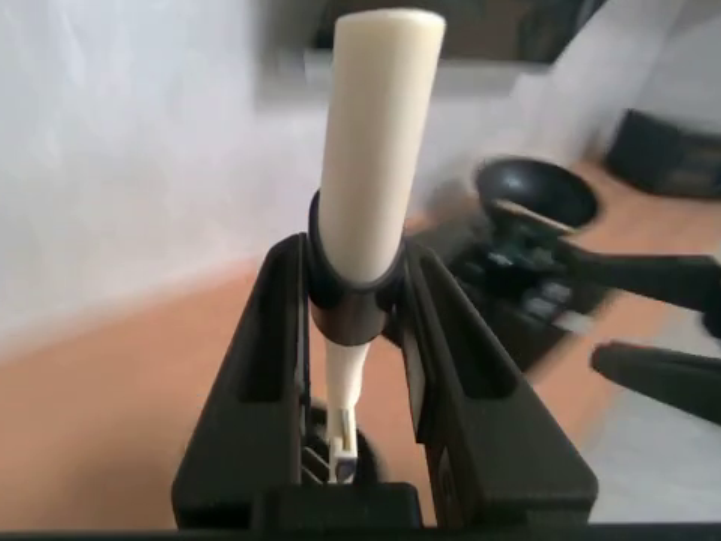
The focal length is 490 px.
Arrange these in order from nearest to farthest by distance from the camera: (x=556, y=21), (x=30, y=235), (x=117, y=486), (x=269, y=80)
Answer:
(x=117, y=486)
(x=30, y=235)
(x=269, y=80)
(x=556, y=21)

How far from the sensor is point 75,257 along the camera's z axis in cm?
67.1

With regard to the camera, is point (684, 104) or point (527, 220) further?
point (684, 104)

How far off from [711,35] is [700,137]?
0.439 metres

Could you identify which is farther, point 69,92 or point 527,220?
point 527,220

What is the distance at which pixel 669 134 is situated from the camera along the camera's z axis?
5.511ft

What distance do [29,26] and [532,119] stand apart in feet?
4.137

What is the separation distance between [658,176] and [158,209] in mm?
1625

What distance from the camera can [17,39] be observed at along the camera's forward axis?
0.497m

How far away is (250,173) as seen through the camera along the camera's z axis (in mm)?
849

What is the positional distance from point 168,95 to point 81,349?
0.371m

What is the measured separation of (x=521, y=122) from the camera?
1.396 metres

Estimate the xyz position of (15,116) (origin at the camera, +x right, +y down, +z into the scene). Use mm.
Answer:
(-395, -177, 528)

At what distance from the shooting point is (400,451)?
2.082 feet

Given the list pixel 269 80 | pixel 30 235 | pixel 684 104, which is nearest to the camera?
pixel 30 235

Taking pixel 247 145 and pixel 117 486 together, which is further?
pixel 247 145

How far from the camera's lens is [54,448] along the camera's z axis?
1.667 feet

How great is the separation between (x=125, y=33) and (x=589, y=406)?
82.0 cm

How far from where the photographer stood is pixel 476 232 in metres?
1.147

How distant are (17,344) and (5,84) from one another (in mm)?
338

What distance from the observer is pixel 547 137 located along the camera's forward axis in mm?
1574

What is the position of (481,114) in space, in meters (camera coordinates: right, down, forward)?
(0.289, -0.377, 1.230)

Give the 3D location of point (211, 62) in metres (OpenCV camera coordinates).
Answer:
(-0.214, -0.297, 0.687)
